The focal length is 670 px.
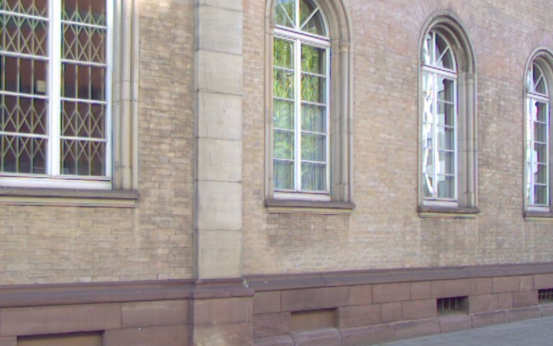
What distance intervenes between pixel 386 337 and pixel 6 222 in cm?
531

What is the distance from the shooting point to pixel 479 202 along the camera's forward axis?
11.2 meters

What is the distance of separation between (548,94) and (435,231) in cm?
453

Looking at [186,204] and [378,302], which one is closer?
[186,204]

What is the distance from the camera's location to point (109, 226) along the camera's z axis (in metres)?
6.39

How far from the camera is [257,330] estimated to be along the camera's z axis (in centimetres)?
765

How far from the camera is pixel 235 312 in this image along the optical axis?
6.93m

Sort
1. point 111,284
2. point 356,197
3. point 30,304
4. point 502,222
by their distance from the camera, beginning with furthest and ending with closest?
point 502,222, point 356,197, point 111,284, point 30,304

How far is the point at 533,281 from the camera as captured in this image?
12.2 meters

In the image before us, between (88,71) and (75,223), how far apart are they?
2419 mm

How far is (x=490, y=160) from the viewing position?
11.5 meters

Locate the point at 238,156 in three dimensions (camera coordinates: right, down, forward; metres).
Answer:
(-0.46, -0.18, 7.68)

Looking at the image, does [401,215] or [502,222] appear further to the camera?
[502,222]

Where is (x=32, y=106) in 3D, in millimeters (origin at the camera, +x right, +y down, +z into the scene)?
(-2418, -641, 6454)

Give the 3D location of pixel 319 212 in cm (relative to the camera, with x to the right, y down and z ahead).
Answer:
(53, 48, 859)

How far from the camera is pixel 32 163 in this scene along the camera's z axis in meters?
6.91

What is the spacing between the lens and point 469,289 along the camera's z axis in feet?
35.2

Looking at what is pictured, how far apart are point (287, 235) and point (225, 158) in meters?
1.57

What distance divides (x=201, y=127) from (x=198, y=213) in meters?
0.86

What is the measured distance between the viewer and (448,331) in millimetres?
9654

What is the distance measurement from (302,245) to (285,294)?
2.25 feet

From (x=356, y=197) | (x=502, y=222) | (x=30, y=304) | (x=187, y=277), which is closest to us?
(x=30, y=304)

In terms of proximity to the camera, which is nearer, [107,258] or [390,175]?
[107,258]
